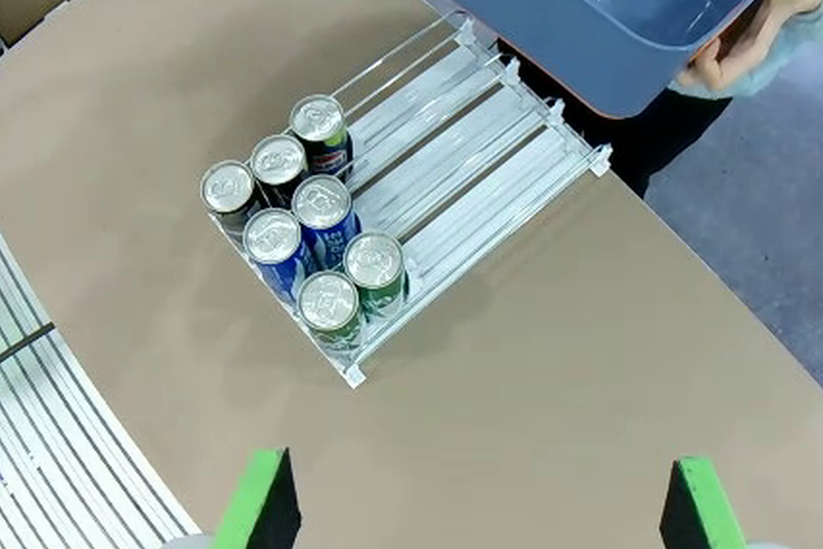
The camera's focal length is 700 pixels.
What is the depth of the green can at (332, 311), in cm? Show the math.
Real size ≈ 4.9 cm
Opposite edges: (302, 318), (358, 306)
Apparent size = sqrt((358 - 302)^2 + (318 - 306)^2) = 57 px
Distance = focal length * real size / apparent size = 700 * 4.9 / 57 = 60.2 cm
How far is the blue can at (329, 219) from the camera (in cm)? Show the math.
Real size ≈ 4.5 cm
Opposite edges: (303, 230), (352, 211)
Apparent size = sqrt((352 - 303)^2 + (230 - 211)^2) = 53 px
Distance = focal length * real size / apparent size = 700 * 4.5 / 53 = 59.4 cm
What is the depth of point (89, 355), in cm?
68.4
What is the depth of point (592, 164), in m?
0.769
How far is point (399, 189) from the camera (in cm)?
75.2
